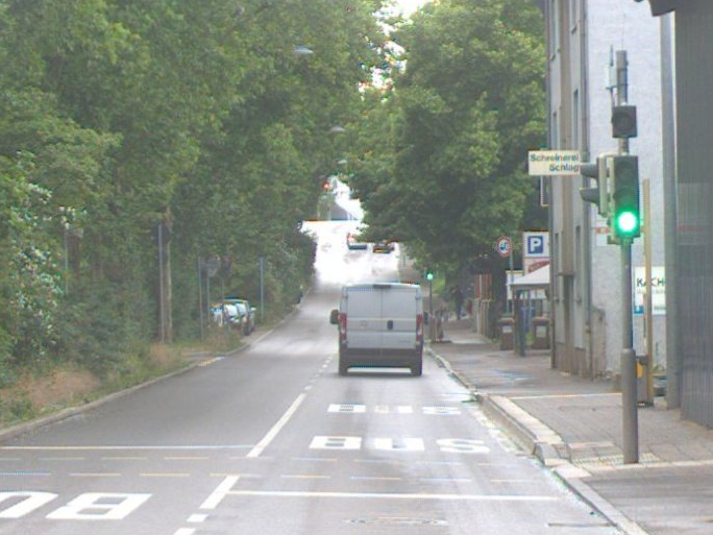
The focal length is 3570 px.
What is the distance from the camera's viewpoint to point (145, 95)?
68797mm

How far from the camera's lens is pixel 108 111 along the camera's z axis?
224 ft

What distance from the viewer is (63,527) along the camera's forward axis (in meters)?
26.0

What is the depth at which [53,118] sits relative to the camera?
2328 inches

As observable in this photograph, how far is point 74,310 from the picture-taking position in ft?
181
